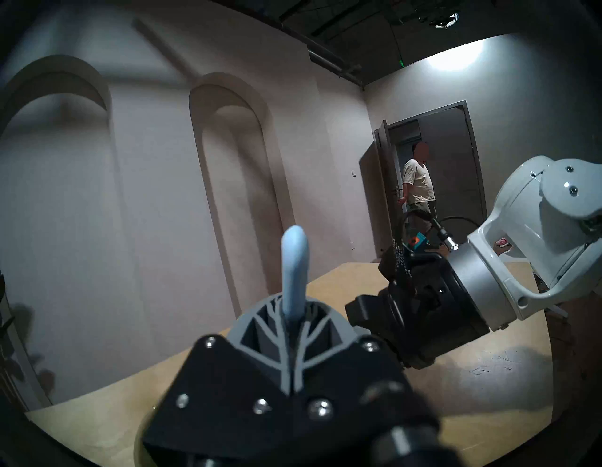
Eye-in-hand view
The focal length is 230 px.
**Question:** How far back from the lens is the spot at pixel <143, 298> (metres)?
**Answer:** 1.28 metres

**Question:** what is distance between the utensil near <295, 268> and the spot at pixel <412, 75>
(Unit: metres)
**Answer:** 4.63 metres

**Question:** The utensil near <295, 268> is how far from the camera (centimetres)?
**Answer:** 9 centimetres

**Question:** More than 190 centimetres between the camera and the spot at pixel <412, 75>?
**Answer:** yep

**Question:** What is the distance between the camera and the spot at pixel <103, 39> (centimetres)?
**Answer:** 102 centimetres

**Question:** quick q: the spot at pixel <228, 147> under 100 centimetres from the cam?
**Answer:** nope

